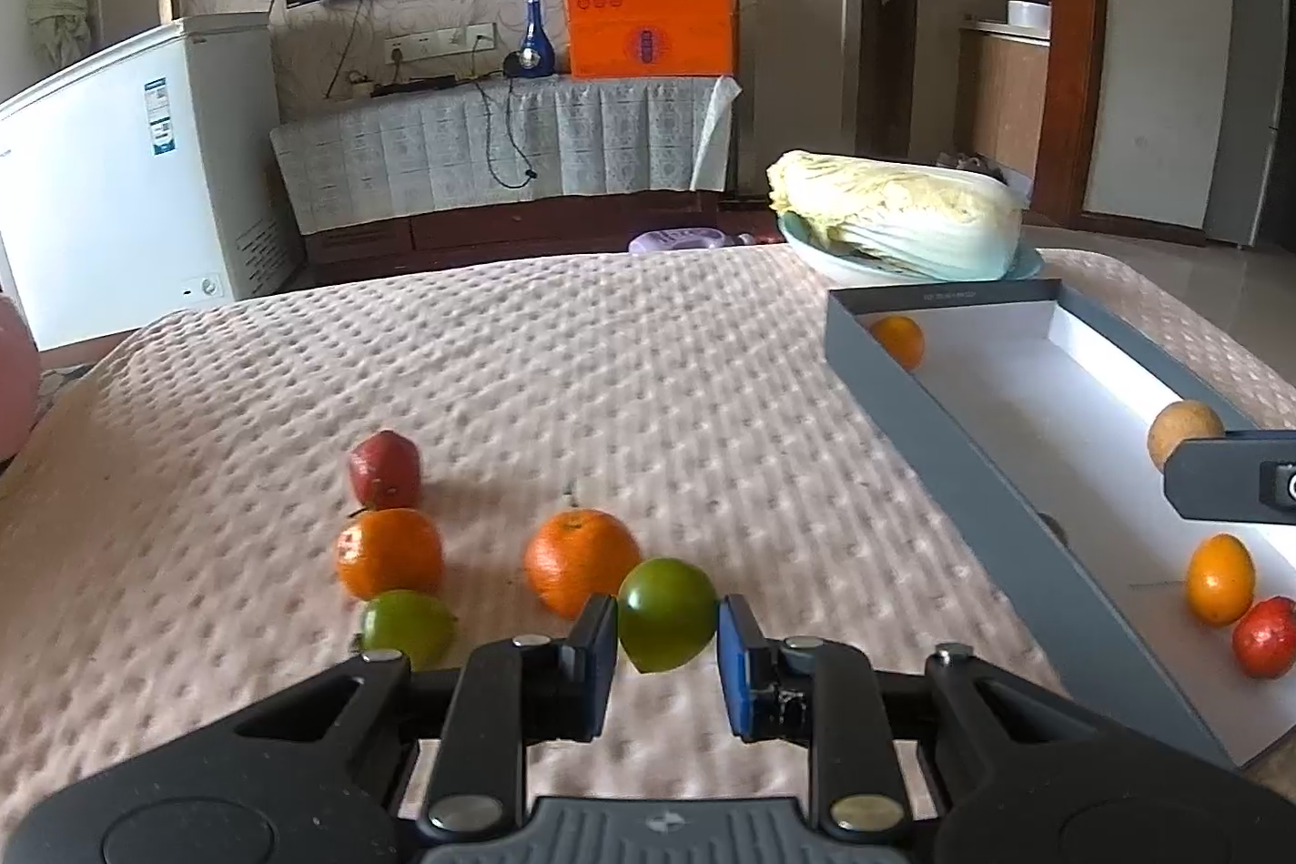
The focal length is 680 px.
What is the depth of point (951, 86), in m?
3.00
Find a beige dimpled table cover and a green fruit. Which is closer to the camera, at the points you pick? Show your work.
Beige dimpled table cover: pixel (141, 581), depth ≈ 23.3 cm
Green fruit: pixel (667, 597), depth ≈ 15.1 cm
Compare the depths: 15.1 < 23.3
Answer: green fruit
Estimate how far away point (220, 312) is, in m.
0.48
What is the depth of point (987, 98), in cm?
278.8
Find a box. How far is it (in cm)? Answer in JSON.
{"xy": [652, 5], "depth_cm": 139.7}
